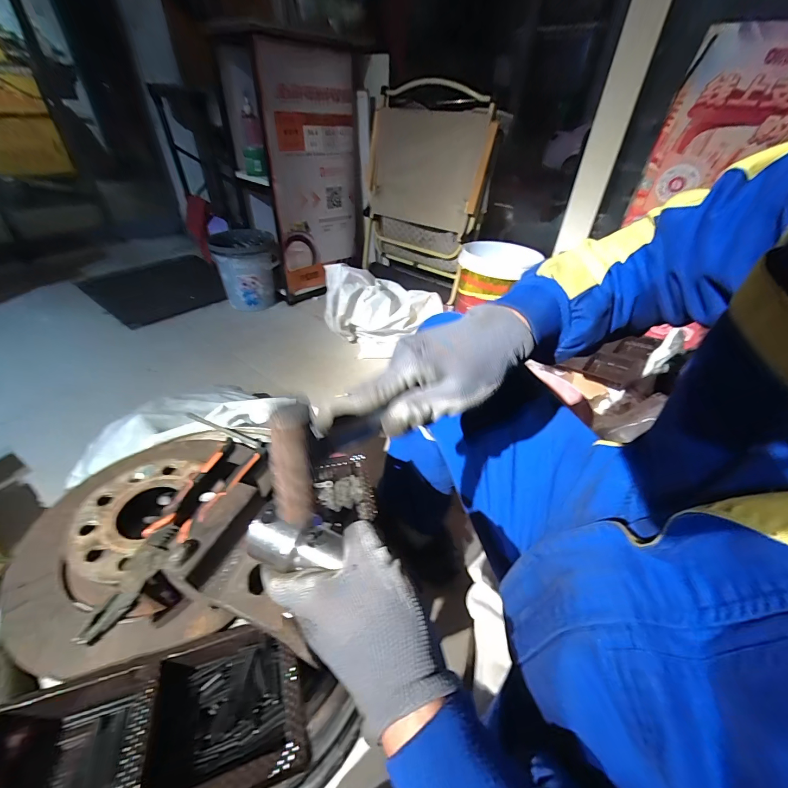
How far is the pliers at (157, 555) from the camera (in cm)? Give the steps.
Edge pixels: (255, 452), (79, 644)
Actual size parallel to the image plane ~ 26.5 cm
Size in pixels = sqrt((255 - 79)**2 + (644 - 452)**2) = 260 px
Focal length ~ 370 px
Distance = focal length * actual size / size in pixels = 370 * 26.5 / 260 = 37.7 cm
